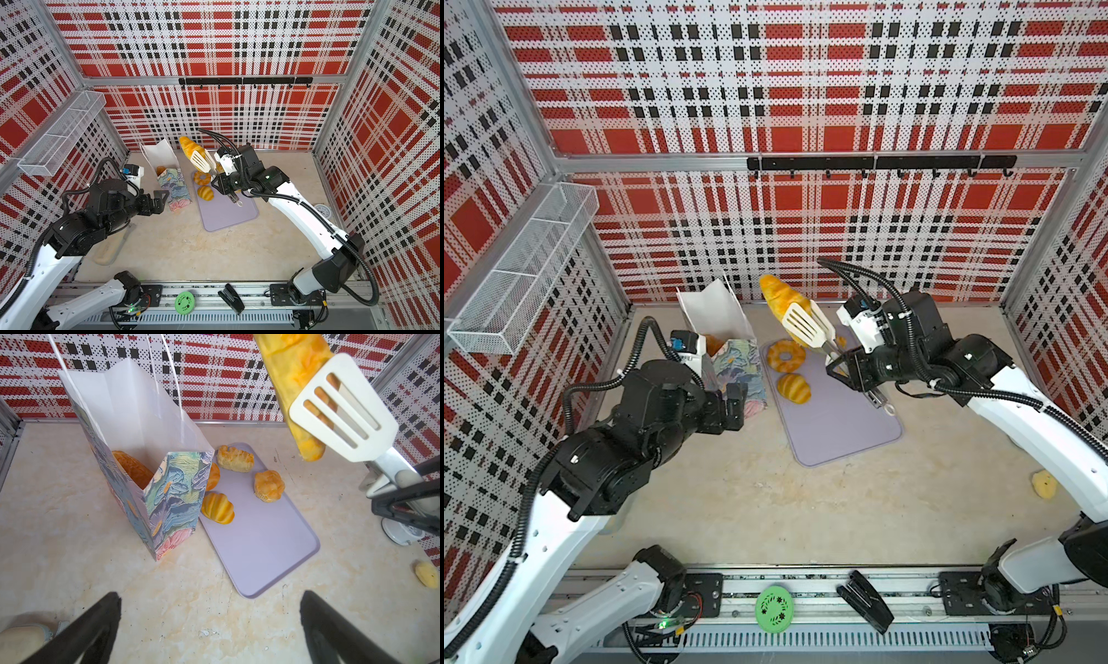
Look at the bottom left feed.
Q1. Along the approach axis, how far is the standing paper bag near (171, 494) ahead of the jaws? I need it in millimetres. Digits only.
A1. 175

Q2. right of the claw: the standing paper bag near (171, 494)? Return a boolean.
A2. false

